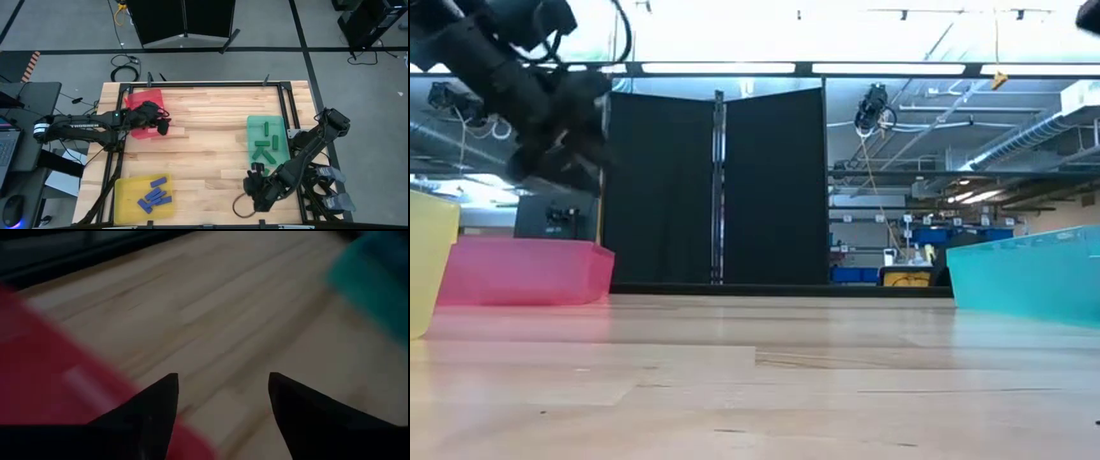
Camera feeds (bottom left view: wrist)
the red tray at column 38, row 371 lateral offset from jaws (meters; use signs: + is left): 0.187
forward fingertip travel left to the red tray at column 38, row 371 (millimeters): 97
